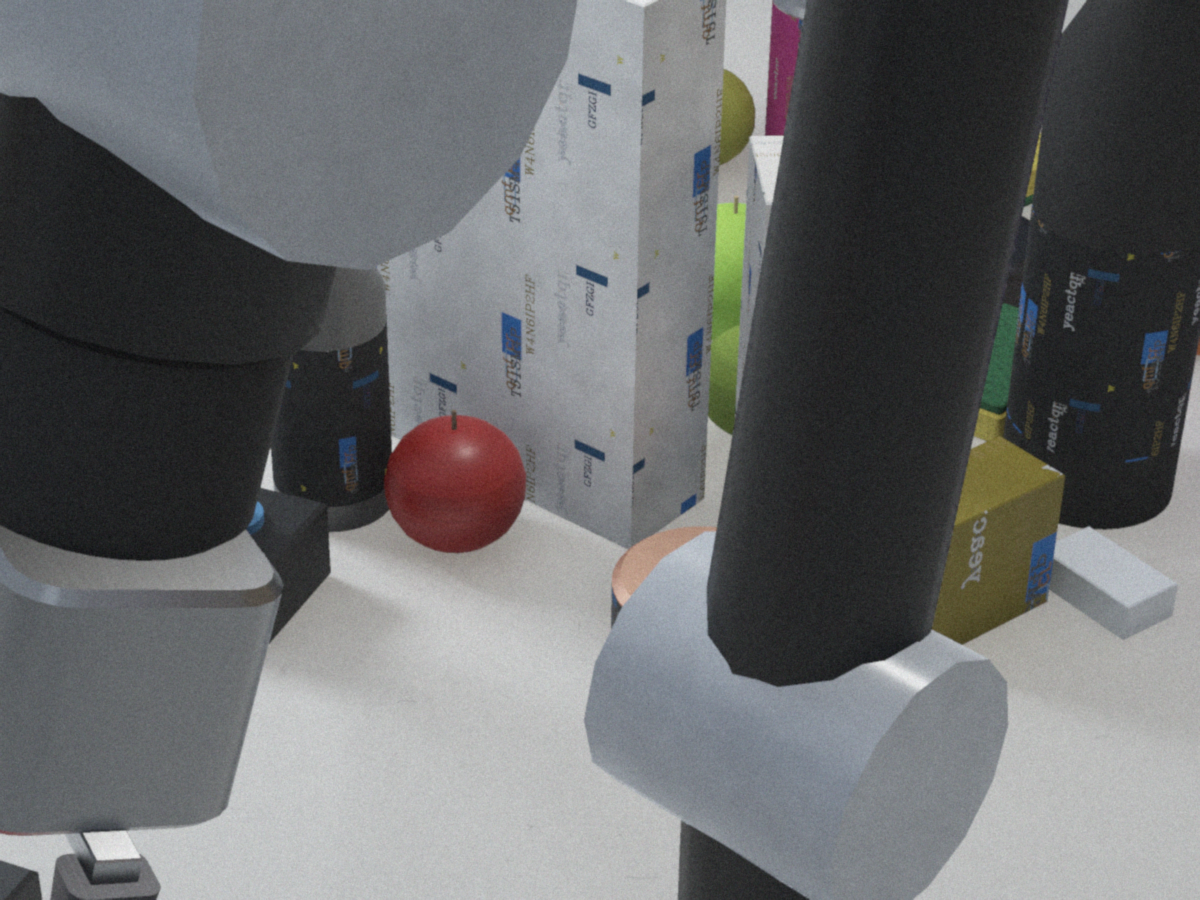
What's the distance to the block located at (1110, 584) from the camera position? Reply in plain English.
Answer: Its depth is about 44.4 inches.
How much larger is the depth of point (671, 278) than that of point (830, 166)? Reply in plain English.
Answer: Around 17.4 inches deeper.
I'm trying to figure out if point (10, 473) or point (309, 404) is closer to the camera. Which? Reply in plain English.
Answer: Point (10, 473) is nearer.
The block located at (1110, 584) is how far from point (309, 404)? Reply in plain English.
Answer: Around 15.2 inches, point to point.
the depth at point (823, 763)? Reply in plain English.
Answer: It's 28.7 inches away.
How far is point (823, 763) away from point (671, 278)? Reply in plain English.
Answer: About 16.9 inches apart.
